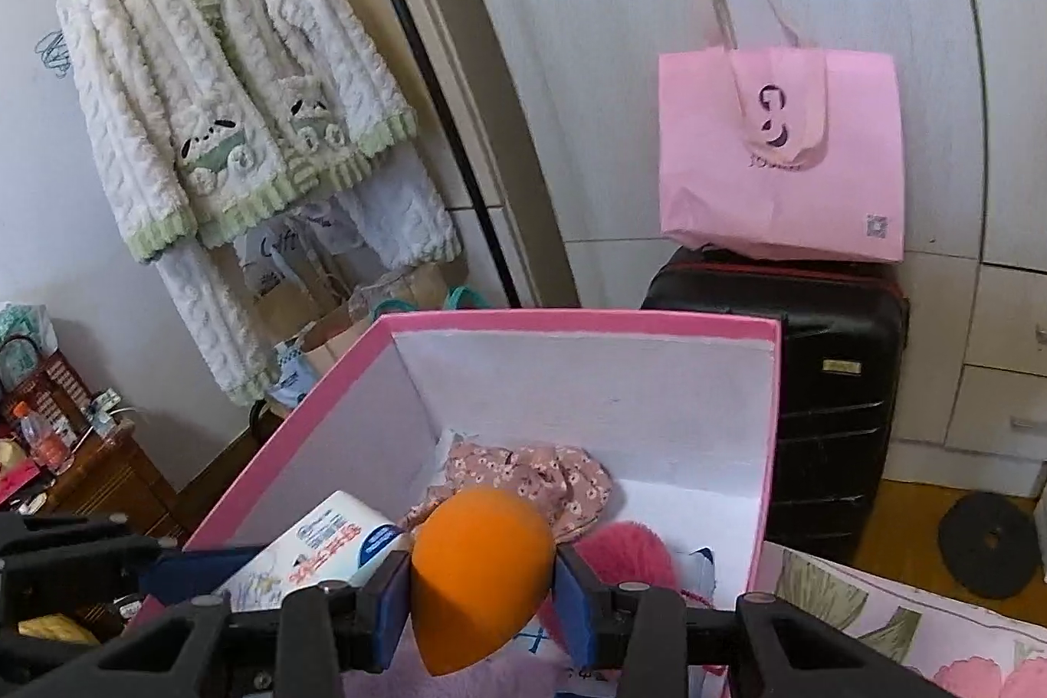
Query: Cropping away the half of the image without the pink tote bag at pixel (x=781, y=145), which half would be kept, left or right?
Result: right
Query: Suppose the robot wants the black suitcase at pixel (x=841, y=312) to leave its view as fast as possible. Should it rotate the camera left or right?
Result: left
